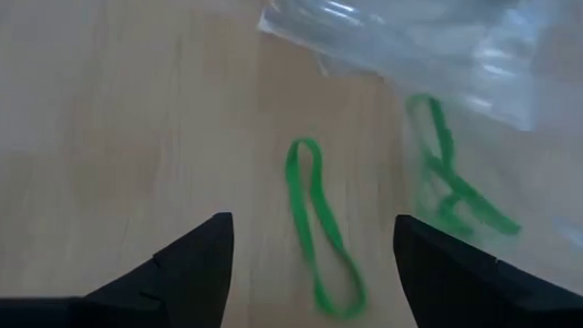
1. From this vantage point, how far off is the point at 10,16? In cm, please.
17.3 cm
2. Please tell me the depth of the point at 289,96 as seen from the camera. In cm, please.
18.3 cm
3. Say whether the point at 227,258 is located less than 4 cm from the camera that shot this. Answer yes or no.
no
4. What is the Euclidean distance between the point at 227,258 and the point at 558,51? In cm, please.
25.3 cm
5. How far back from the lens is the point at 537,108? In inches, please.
8.3 in
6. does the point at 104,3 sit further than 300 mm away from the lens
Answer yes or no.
no
